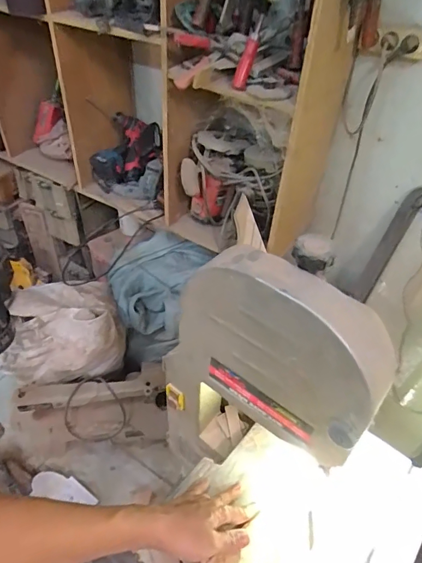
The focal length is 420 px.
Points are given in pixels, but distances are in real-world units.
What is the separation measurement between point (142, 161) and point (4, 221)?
0.801 metres

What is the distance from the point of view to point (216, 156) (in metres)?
1.200

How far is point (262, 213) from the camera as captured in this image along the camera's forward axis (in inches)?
46.41

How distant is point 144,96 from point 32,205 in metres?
0.677

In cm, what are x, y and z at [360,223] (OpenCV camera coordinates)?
(47.2, -18.3, 131.8)

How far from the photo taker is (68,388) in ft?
4.163

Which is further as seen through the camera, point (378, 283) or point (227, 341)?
point (378, 283)

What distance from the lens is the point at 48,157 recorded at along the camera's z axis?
152.0 centimetres

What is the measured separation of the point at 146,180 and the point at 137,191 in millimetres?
49

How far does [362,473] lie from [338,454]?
0.648 ft

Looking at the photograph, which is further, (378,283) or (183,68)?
(378,283)

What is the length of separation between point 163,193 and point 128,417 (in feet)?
2.376

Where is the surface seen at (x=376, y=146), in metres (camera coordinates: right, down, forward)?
(0.450, -0.368, 1.130)

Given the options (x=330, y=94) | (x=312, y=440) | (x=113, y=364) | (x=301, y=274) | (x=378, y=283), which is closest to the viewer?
(x=301, y=274)

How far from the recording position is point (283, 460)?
65.7 centimetres

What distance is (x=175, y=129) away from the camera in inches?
45.23

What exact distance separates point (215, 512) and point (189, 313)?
245 mm

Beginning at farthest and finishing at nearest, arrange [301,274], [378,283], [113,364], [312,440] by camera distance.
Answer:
[113,364]
[378,283]
[312,440]
[301,274]

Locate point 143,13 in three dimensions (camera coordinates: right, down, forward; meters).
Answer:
(-0.166, -0.657, 1.013)

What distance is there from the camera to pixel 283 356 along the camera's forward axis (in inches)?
17.98

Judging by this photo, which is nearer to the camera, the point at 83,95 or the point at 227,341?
the point at 227,341

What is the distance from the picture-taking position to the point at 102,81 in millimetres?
1233

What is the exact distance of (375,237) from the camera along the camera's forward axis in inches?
51.03
